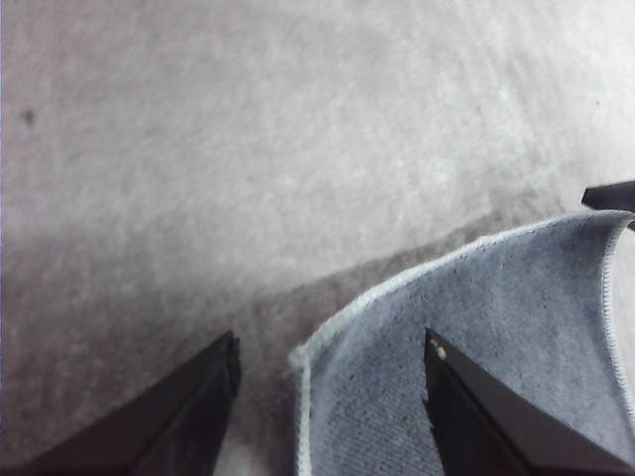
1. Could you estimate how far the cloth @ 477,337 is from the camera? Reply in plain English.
Estimated at 0.204 meters.
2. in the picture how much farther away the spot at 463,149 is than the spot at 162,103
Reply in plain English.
It's 0.107 meters deeper.
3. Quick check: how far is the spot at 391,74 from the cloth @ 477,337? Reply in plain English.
Straight line: 0.129 meters.
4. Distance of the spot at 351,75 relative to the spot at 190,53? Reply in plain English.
I'd say 0.075 meters.
